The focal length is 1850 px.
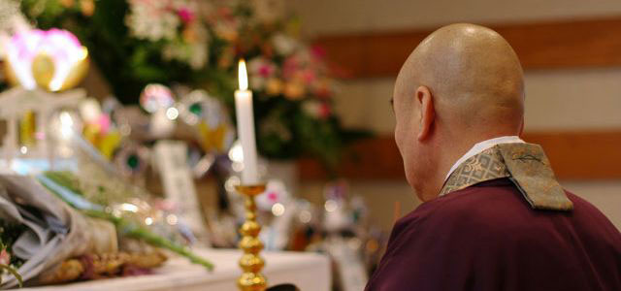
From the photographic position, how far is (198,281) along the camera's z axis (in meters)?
3.06

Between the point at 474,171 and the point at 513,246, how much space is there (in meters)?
0.20

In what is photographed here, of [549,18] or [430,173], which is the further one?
[549,18]

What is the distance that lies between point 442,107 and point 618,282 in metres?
0.31

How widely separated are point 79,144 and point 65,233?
120 centimetres

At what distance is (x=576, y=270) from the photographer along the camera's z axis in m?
2.18

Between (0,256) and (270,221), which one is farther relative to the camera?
(270,221)

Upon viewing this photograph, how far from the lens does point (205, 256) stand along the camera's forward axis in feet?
12.2

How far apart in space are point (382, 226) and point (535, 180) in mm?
5712

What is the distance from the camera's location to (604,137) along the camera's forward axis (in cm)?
738

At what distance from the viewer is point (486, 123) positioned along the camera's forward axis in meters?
2.32

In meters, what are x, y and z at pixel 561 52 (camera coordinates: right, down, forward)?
(1.02, -0.38, 7.55)

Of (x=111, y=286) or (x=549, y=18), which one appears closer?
(x=111, y=286)

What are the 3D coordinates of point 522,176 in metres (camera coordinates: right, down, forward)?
(0.26, 0.04, 2.27)

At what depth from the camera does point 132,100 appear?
543cm

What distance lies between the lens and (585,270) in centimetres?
223

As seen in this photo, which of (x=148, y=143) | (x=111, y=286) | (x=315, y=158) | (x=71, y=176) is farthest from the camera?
(x=315, y=158)

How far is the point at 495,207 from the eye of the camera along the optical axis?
7.13 feet

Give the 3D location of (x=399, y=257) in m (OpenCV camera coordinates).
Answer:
(0.10, 0.13, 2.15)

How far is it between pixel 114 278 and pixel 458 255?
38.4 inches

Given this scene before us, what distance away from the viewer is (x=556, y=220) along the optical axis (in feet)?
7.34

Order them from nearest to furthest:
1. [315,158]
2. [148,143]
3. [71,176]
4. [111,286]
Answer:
[111,286] → [71,176] → [148,143] → [315,158]

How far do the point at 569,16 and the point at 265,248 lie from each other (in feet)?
10.5
